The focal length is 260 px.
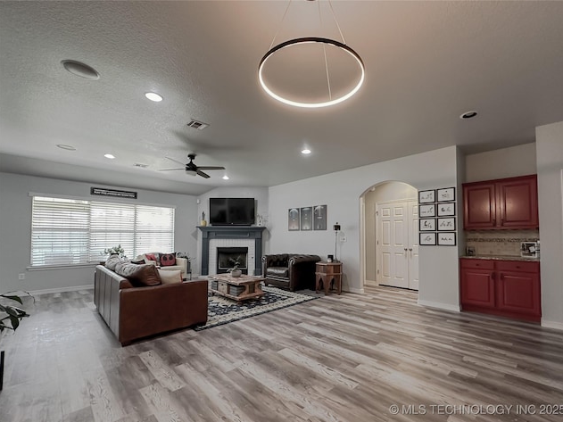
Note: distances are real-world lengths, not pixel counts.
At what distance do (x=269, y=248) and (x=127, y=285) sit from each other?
518 centimetres

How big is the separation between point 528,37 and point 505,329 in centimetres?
352

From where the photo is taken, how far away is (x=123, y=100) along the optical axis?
3.02m

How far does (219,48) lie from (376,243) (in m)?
6.11

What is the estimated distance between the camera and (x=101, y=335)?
343cm

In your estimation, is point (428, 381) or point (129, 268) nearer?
point (428, 381)

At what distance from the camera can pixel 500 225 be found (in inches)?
168

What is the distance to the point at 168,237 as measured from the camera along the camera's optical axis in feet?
26.7

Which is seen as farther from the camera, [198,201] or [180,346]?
[198,201]

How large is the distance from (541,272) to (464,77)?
3132 millimetres

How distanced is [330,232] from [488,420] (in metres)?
4.71

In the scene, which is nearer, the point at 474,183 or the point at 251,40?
the point at 251,40

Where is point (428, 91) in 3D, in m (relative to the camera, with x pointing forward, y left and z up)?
(2.80, -1.56, 1.27)

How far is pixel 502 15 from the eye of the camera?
1.83m

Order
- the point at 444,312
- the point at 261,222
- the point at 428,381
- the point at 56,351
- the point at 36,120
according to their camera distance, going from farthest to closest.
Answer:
the point at 261,222, the point at 444,312, the point at 36,120, the point at 56,351, the point at 428,381

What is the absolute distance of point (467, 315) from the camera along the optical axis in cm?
421

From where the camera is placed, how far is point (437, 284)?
15.3 feet

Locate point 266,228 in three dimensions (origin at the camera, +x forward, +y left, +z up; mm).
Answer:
(8198, 466, -552)

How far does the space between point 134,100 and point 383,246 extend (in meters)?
6.19

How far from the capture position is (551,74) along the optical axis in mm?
2482

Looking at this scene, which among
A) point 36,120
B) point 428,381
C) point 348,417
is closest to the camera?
point 348,417

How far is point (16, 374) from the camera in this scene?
2455mm

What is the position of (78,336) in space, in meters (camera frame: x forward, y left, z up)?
(3.37, 2.57, -1.60)
